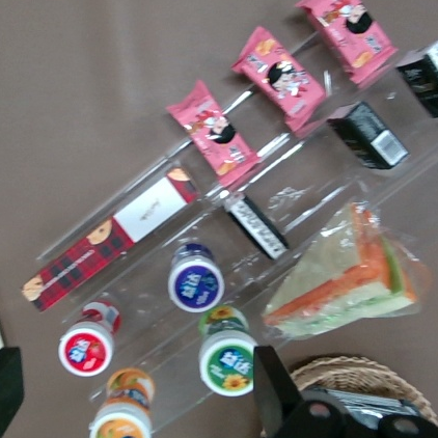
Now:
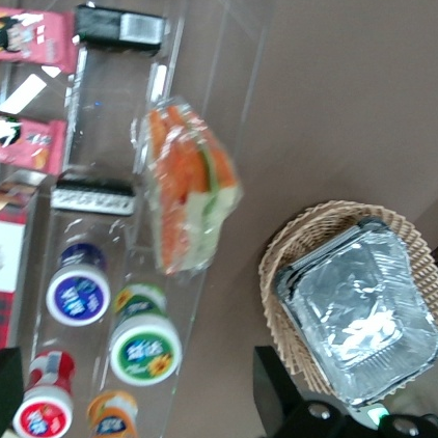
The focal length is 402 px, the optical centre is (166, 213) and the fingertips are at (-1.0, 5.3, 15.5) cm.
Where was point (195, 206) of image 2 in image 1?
[365, 292]
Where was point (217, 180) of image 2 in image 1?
[403, 288]
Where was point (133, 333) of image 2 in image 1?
[239, 344]
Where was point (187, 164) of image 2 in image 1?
[379, 261]
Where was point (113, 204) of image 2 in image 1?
[269, 242]
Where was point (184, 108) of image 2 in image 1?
[375, 219]
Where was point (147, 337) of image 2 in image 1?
[245, 355]
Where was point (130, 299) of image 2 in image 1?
[232, 317]
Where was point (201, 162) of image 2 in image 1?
[387, 267]
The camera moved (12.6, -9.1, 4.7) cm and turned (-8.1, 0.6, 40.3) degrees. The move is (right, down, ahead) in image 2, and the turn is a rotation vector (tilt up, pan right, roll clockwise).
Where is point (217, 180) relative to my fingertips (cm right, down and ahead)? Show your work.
Same point in image 1: (403, 288)
Lens distortion: small
Corrected for the turn = (403, 288) rotated by (8.1, -0.6, -40.3) degrees = (374, 65)
Shift in x = 374 - 217 = 157 px
Pixels from centre = 374 - 166 = 208 px
Depth = (focal length * move right - pixels from centre * move ahead) / shift = (402 * 12.6 - 208 * 4.7) / 157 = (5065.2 - 977.6) / 157 = 4087.6 / 157 = 26.0 cm
Right of the camera = (x - centre x) * depth / focal length = (217 - 166) * 26.0 / 402 = 3.3 cm
Down from the camera = (y - centre y) * depth / focal length = (180 - 213) * 26.0 / 402 = -2.1 cm
Offset = (right, down, depth) - fingertips = (3.3, -2.1, 26.0) - (-1.0, 5.3, 15.5) = (4.3, -7.4, 10.5) cm
If I closed now, would that point be between the fingertips? no
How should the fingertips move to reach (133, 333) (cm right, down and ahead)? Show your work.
Same point in image 1: (239, 344)
Lens distortion: small
Corrected for the turn = (239, 344) rotated by (8.1, -0.6, -40.3) degrees = (280, 214)
Shift in x = 280 - 133 = 147 px
Pixels from centre = 280 - 166 = 114 px
Depth = (focal length * move right - pixels from centre * move ahead) / shift = (402 * 12.6 - 114 * 4.7) / 147 = (5065.2 - 535.8) / 147 = 4529.4 / 147 = 30.8 cm
Right of the camera = (x - centre x) * depth / focal length = (133 - 166) * 30.8 / 402 = -2.5 cm
Down from the camera = (y - centre y) * depth / focal length = (333 - 213) * 30.8 / 402 = 9.2 cm
Offset = (right, down, depth) - fingertips = (-2.5, 9.2, 30.8) - (-1.0, 5.3, 15.5) = (-1.5, 3.9, 15.3) cm
If I closed now, would that point be between the fingertips? no
